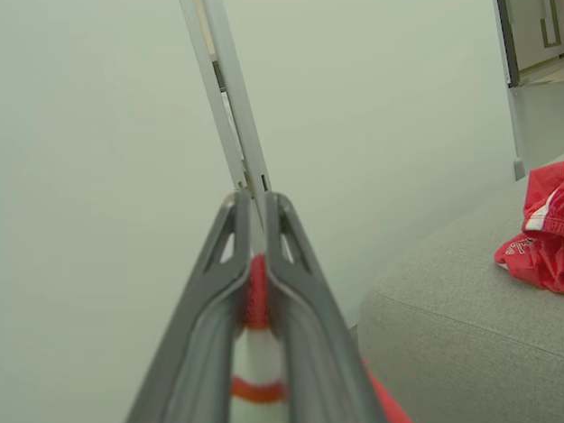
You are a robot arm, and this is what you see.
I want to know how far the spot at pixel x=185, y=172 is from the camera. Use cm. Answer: It's 78.9 centimetres away.
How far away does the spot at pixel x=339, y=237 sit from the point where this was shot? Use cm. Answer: Around 101.7 centimetres.
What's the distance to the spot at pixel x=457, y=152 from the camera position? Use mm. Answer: About 1248 millimetres from the camera.
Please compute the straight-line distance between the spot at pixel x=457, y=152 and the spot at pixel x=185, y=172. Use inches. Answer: I get 31.7 inches.
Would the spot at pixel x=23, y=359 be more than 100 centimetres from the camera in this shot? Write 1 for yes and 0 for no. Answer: 0
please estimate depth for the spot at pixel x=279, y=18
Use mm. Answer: 873 millimetres or so.
